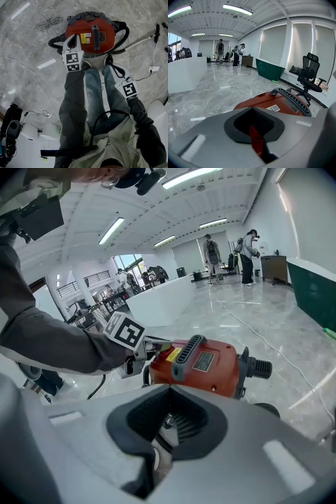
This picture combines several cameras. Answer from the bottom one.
<question>I want the one farther from the camera, the vacuum located at 206,361 or the spot at pixel 248,302. Answer in a sentence.</question>
<answer>The spot at pixel 248,302 is further away.</answer>
<question>distance between the spot at pixel 239,318 and the vacuum located at 206,361? Tell me briefly.</question>
<answer>approx 114.0 centimeters</answer>
<question>nearer the camera? the spot at pixel 94,397 or the spot at pixel 122,249
Tell me briefly.</question>
<answer>The spot at pixel 94,397.</answer>
<question>What's the depth of the spot at pixel 213,314 in this frame? Tell me briefly.</question>
<answer>About 132.0 centimeters from the camera.</answer>
